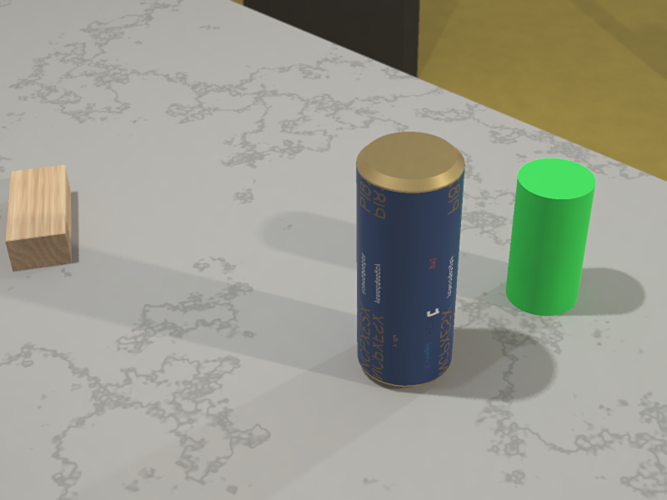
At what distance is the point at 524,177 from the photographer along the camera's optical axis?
1.879 ft

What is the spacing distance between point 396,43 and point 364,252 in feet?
6.775

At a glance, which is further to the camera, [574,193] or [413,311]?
[574,193]

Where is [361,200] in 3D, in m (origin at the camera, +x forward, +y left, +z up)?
(0.499, -0.014, 0.024)

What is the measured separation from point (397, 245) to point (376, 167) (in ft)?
0.131

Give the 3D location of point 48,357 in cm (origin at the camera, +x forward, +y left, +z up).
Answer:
(58.2, 16.2, -6.1)

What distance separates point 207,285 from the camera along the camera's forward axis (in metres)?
0.633

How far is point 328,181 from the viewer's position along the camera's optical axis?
727 millimetres

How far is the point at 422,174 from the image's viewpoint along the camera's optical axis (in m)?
0.481

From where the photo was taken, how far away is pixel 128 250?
664 mm

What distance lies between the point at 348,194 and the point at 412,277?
21.4 centimetres

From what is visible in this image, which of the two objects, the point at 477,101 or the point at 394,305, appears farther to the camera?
the point at 477,101

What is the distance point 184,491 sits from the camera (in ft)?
1.645

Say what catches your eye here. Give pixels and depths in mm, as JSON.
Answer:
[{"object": "can", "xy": [408, 256], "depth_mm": 499}, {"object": "block", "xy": [39, 218], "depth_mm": 653}]

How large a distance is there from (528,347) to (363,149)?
0.532ft

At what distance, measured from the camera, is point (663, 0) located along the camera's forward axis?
2.979m

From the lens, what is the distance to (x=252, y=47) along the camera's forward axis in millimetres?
908

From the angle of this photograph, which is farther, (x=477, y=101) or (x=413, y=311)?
(x=477, y=101)
